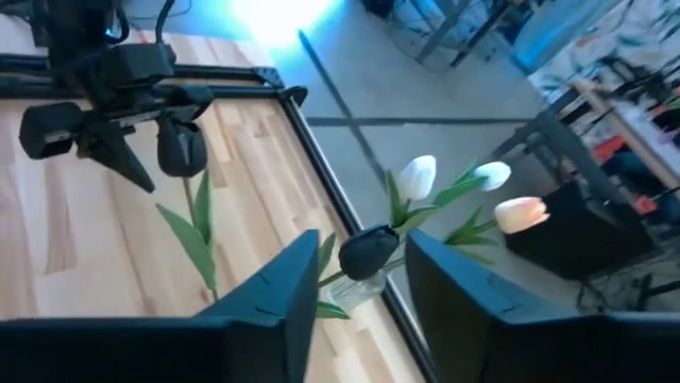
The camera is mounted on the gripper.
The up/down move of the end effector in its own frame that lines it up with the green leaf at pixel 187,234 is 8.0 centimetres down.
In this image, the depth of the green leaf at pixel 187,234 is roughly 28.3 centimetres.
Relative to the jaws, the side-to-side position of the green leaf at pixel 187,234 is 13.5 centimetres to the left.
